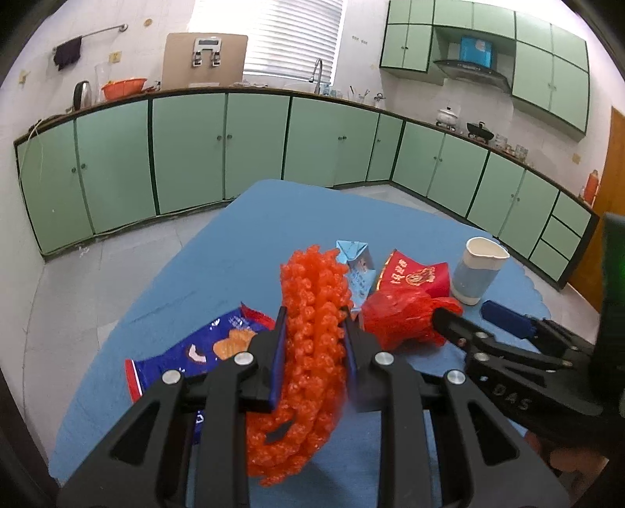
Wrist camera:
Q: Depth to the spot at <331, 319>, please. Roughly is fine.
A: About 0.1 metres from the camera.
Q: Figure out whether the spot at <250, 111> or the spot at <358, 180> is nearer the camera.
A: The spot at <250, 111> is nearer.
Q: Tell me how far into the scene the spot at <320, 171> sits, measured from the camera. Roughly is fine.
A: 1.8 metres.
